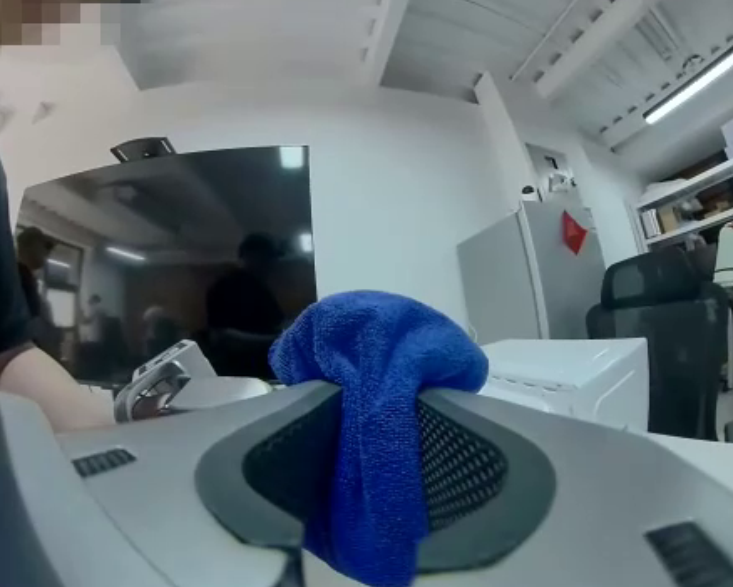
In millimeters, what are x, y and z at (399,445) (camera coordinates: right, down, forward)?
(12, 60, 93)

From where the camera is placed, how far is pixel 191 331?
0.613 meters

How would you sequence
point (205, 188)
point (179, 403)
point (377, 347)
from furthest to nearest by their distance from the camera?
1. point (205, 188)
2. point (179, 403)
3. point (377, 347)

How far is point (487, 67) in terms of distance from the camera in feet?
4.456

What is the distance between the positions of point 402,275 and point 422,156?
778 millimetres

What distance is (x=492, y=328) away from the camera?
1.131 meters

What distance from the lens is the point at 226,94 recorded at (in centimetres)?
117.8

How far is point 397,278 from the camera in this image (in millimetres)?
1279

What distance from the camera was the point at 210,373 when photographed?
0.201 metres

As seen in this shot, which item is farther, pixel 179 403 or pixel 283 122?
pixel 283 122

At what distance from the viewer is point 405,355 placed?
0.342ft

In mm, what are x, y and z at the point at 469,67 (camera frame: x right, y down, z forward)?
(769, -1695, 1369)

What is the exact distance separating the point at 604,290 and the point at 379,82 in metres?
1.787

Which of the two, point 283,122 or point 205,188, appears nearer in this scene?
point 205,188

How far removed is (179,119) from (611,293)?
2297 millimetres

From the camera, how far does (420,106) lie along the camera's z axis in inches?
56.99

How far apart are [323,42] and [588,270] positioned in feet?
6.512

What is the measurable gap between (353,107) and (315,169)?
1.785 ft

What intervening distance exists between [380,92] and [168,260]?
1.631 m

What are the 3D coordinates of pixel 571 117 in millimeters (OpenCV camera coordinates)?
(2156, -1791, 1776)

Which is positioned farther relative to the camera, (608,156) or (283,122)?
(608,156)

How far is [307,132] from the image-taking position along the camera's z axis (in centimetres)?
126.2

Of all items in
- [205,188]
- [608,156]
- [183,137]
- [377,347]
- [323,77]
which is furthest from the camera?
[608,156]
